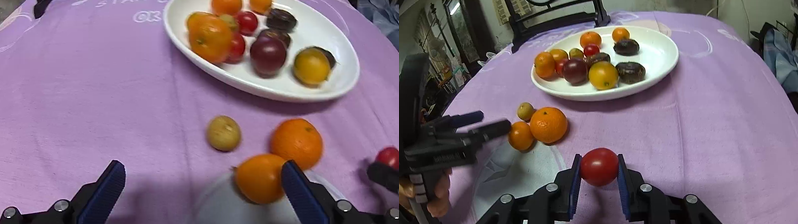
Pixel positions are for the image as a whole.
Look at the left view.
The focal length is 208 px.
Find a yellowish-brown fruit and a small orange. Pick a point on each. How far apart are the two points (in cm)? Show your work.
Yellowish-brown fruit: at (223, 134), depth ≈ 14.7 cm
Small orange: at (258, 178), depth ≈ 12.4 cm
Gap in the image plane ≈ 3.3 cm
Depth gap = 14.7 - 12.4 = 2.3 cm
Straight-line distance = √(gap in the image plane² + depth gap²) = √(3.3² + 2.3²) = 4.0 cm
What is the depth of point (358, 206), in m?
0.13
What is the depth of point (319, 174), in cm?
15.1
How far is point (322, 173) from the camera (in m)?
0.15
